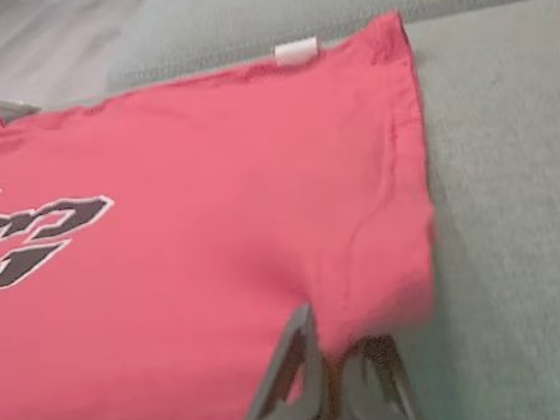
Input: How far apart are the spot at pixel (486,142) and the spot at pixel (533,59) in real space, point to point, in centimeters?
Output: 8.6 cm
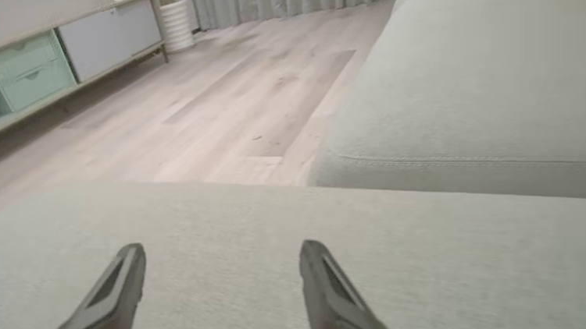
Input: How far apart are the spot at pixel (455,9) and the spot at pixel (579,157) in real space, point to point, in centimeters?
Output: 64.1 cm
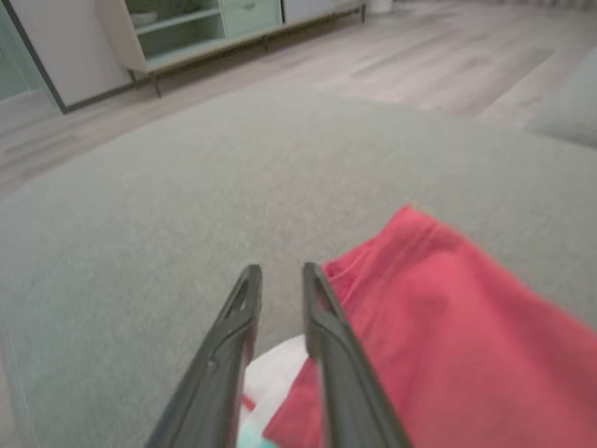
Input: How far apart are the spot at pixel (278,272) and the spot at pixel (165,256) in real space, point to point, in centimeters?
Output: 8.9 cm
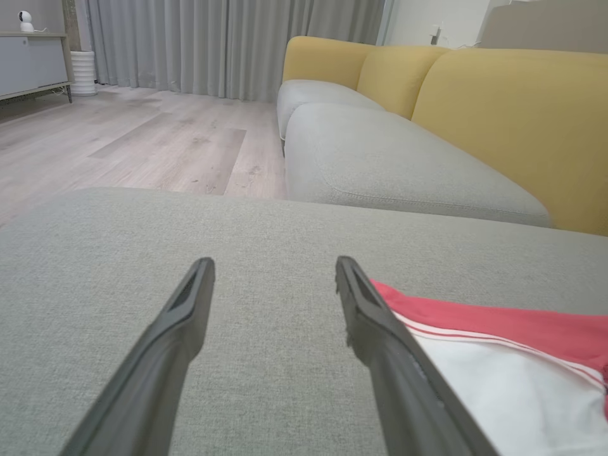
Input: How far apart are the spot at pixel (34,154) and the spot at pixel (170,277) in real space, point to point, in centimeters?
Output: 167.0 cm
